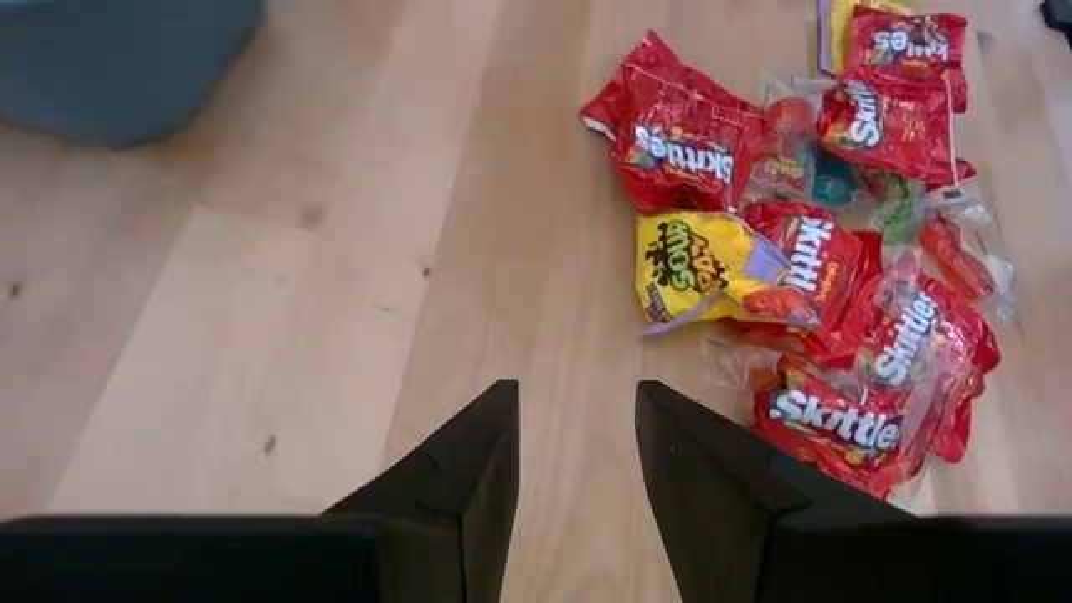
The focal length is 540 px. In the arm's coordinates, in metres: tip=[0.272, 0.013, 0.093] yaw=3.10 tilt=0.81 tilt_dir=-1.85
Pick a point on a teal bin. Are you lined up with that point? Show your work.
Teal bin: at (113, 64)
Where the gripper would land if lowered straight down: (505, 470)
Error right in the picture ≈ -0.137 m
Error up in the picture ≈ 0.110 m
Picture right, in the arm's axes = (cos(yaw), sin(yaw)) = (cos(3.10), sin(3.10)) = (-0.999, 0.042)
Picture up, in the arm's axes = (-sin(yaw), cos(yaw)) = (-0.042, -0.999)
Move = error right × picture right + error up × picture up = -0.137 × (-0.999, 0.042) + 0.110 × (-0.042, -0.999) = (0.132, -0.116) m
Goal = tip + move = (0.272, 0.013) + (0.132, -0.116) = (0.404, -0.103) m
Length of the move = √(0.132² + (-0.116)²) = 0.176 m
Lined up (within 0.02 m)? 0.176 ≥ 0.02, so no
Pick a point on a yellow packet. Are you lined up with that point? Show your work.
Yellow packet: at (712, 268)
Where the gripper would land if lowered straight down: (505, 470)
Error right in the picture ≈ 0.079 m
Error up in the picture ≈ 0.077 m
Picture right, in the arm's axes = (cos(yaw), sin(yaw)) = (cos(3.10), sin(3.10)) = (-0.999, 0.042)
Picture up, in the arm's axes = (-sin(yaw), cos(yaw)) = (-0.042, -0.999)
Move = error right × picture right + error up × picture up = 0.079 × (-0.999, 0.042) + 0.077 × (-0.042, -0.999) = (-0.082, -0.074) m
Goal = tip + move = (0.272, 0.013) + (-0.082, -0.074) = (0.190, -0.061) m
Length of the move = √((-0.082)² + (-0.074)²) = 0.110 m
Lined up (within 0.02 m)? 0.110 ≥ 0.02, so no
